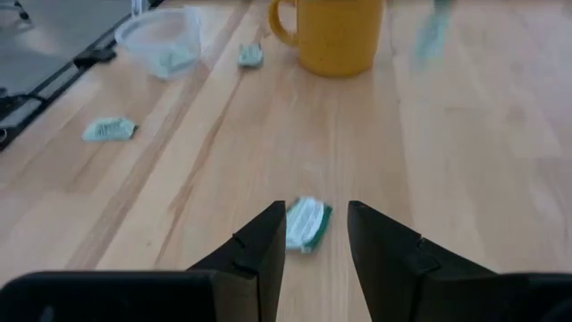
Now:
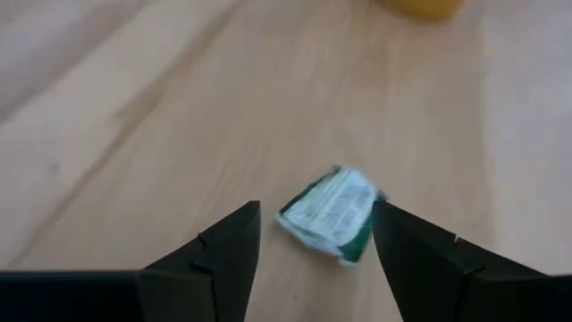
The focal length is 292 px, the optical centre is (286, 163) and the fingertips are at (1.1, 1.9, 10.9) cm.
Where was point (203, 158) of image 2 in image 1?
[221, 215]
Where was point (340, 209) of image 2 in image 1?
[304, 222]
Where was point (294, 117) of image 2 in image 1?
[268, 174]
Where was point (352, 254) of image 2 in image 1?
[310, 247]
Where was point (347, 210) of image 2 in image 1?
[308, 222]
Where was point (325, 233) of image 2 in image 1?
[295, 238]
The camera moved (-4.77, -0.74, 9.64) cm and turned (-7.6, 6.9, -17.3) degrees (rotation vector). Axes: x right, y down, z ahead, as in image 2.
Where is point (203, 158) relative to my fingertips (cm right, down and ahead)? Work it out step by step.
Match in image 1: (221, 215)
Lens distortion: small
Without the rotation = (221, 215) rotated by (7.6, -6.9, 17.3) degrees = (177, 150)
Parallax in x = 177 - 203 = -26 px
Pixels from centre = 177 - 286 = -109 px
Depth = (focal length × move right - pixels from centre × move ahead) / parallax = (292 × (-4.77) - (-109) × 9.64) / (-26) = (-1392.84 - (-1050.76)) / (-26) = -342.08 / (-26) = 13.2 cm
Right of the camera = (x - centre x) × depth / focal length = (203 - 286) × 13.2 / 292 = -3.8 cm
Down from the camera = (y - centre y) × depth / focal length = (158 - 163) × 13.2 / 292 = -0.2 cm
Offset = (right, down, depth) - fingertips = (-3.8, -0.2, 13.2) - (1.1, 1.9, 10.9) = (-4.9, -2.1, 2.3) cm
If I closed now, would that point be between the fingertips? no
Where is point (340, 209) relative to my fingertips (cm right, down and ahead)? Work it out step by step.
Match in image 1: (304, 222)
Lens distortion: small
Without the rotation = (304, 222) rotated by (7.6, -6.9, 17.3) degrees = (257, 181)
Parallax in x = 257 - 340 = -83 px
Pixels from centre = 257 - 286 = -29 px
Depth = (focal length × move right - pixels from centre × move ahead) / parallax = (292 × (-4.77) - (-29) × 9.64) / (-83) = (-1392.84 - (-279.56)) / (-83) = -1113.28 / (-83) = 13.4 cm
Right of the camera = (x - centre x) × depth / focal length = (340 - 286) × 13.4 / 292 = 2.5 cm
Down from the camera = (y - centre y) × depth / focal length = (209 - 163) × 13.4 / 292 = 2.1 cm
Offset = (right, down, depth) - fingertips = (2.5, 2.1, 13.4) - (1.1, 1.9, 10.9) = (1.4, 0.2, 2.5) cm
If I closed now, would that point be between the fingertips? no
